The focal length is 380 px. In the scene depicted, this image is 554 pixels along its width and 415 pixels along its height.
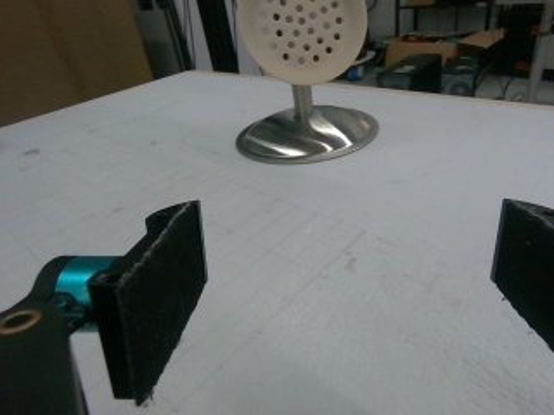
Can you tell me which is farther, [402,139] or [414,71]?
[414,71]

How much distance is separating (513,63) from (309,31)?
272.4 cm

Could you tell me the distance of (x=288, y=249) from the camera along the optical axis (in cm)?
23.0

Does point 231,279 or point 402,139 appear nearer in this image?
point 231,279

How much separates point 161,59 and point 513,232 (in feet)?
7.965

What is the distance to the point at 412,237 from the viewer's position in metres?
0.219

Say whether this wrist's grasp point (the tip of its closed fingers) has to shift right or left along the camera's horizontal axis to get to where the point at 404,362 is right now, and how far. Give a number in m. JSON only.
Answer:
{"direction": "right", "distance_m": 0.034}

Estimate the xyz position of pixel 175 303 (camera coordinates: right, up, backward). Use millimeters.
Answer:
(-22, -21, -84)

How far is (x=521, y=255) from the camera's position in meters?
0.085

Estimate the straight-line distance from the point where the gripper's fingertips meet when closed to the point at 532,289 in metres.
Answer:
0.051

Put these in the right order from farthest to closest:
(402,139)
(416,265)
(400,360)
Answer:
(402,139) > (416,265) > (400,360)

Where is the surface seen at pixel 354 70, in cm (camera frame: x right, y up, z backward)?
(60.9, 108.2, -290.8)

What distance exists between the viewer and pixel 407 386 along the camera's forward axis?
14.4cm

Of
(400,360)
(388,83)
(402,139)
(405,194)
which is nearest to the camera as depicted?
(400,360)

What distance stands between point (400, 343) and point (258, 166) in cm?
21.3

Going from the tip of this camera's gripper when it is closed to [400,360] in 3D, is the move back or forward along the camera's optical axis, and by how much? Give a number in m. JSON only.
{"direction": "forward", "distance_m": 0.042}

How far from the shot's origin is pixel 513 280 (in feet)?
0.289

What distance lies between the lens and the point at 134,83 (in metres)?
2.075

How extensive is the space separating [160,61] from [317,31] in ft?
7.273

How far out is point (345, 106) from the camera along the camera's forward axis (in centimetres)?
44.3

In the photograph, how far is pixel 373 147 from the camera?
33.4 cm

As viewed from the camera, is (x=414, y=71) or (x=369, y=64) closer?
(x=414, y=71)

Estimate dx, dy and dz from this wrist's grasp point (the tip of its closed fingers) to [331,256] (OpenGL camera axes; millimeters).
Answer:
(13, -22, -107)

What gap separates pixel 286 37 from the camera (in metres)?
0.293

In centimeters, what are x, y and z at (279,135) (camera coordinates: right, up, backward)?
(0.3, 7.1, -37.2)

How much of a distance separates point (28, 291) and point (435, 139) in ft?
1.075

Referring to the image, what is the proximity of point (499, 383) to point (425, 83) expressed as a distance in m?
1.781
